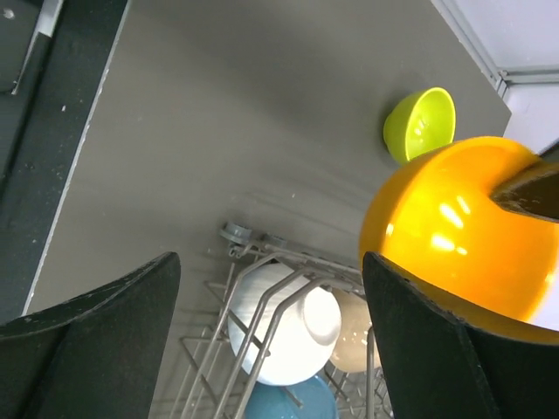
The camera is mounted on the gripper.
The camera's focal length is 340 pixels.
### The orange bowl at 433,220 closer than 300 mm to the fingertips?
Yes

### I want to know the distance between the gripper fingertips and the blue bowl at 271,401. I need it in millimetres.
Roughly 262 mm

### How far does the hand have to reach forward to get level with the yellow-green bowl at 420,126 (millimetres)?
Roughly 318 mm

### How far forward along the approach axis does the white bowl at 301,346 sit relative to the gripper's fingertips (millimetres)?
Roughly 21 mm

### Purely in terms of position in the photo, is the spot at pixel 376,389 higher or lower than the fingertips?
Lower

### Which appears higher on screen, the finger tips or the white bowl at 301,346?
The finger tips

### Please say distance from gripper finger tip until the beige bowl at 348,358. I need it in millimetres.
Roughly 287 mm

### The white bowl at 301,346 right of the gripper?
Yes

